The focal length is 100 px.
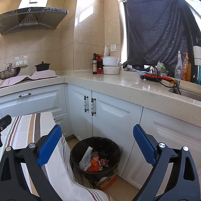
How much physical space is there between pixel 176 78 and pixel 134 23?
0.787m

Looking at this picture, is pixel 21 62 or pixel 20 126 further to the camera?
pixel 21 62

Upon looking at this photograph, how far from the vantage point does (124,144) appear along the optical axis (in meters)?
0.485

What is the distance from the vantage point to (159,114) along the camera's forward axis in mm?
314

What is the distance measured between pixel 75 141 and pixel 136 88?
1.022 metres

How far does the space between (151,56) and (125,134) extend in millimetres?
795

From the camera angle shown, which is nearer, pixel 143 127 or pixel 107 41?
pixel 143 127

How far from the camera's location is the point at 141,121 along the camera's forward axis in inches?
15.10

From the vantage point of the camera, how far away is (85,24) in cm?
86.2

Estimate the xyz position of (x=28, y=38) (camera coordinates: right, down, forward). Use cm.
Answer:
(-99.4, -86.1, 82.1)

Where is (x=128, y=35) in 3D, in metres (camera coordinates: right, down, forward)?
(0.352, -0.803, 0.935)

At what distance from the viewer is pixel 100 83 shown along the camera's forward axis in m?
0.482

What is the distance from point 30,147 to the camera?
0.062m

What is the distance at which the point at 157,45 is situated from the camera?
711 mm

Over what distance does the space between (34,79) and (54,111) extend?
37.6 cm

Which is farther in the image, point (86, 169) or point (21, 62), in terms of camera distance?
point (21, 62)

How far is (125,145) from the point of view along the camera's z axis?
0.479m
